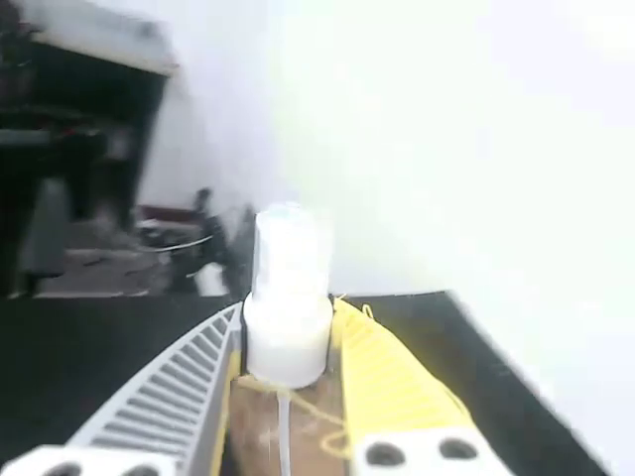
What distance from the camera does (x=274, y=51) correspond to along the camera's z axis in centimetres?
92.9

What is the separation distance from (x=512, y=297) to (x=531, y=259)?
0.164 feet

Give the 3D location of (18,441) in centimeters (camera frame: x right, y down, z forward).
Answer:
(-23.9, 17.4, 37.5)

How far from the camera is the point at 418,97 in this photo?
621 mm

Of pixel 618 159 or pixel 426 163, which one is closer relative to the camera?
pixel 618 159

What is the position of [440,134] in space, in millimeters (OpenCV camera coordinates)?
(177, -130, 594)

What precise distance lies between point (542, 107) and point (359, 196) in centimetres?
31.5

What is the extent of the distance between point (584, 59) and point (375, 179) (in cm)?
32.3

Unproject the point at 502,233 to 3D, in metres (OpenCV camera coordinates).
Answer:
(0.228, 0.000, 0.524)

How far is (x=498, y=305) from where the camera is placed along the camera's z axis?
1.746ft

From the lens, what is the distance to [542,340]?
488mm

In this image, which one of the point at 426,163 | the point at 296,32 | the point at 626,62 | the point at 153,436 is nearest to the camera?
the point at 153,436

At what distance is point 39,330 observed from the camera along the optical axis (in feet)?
1.55

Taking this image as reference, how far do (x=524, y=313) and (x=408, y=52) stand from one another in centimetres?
38.0

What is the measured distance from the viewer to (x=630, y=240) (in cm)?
41.1

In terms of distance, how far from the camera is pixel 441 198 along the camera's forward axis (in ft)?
1.97

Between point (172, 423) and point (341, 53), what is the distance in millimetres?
758

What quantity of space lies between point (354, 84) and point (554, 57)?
32.6cm

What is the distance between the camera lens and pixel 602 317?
1.426 feet

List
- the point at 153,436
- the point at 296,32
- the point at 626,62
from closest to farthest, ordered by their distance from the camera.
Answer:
1. the point at 153,436
2. the point at 626,62
3. the point at 296,32

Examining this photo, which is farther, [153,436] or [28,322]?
[28,322]

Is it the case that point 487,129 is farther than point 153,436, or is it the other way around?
point 487,129

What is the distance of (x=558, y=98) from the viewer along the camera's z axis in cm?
46.1
